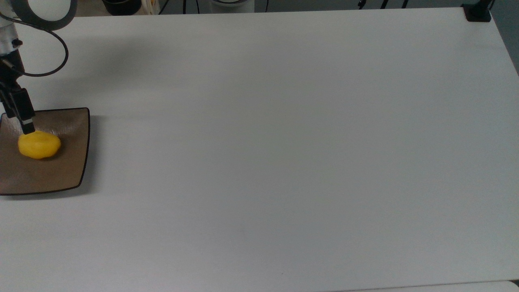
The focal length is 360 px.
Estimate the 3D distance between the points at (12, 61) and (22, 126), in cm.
13.3
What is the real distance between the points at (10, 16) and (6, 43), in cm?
5.1
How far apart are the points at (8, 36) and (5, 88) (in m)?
0.105
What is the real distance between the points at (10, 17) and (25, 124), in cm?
20.7
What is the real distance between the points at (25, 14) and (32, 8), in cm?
2.0
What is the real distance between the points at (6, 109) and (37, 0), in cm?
32.0
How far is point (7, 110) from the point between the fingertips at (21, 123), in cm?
4.7
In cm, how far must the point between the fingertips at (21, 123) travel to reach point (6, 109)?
4.9
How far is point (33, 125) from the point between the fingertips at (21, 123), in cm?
5.2
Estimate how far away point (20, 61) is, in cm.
71.6
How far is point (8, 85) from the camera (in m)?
0.702
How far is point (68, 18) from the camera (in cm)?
64.4
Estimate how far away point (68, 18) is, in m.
0.644
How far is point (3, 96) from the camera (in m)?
0.715
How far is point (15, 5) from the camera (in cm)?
59.4
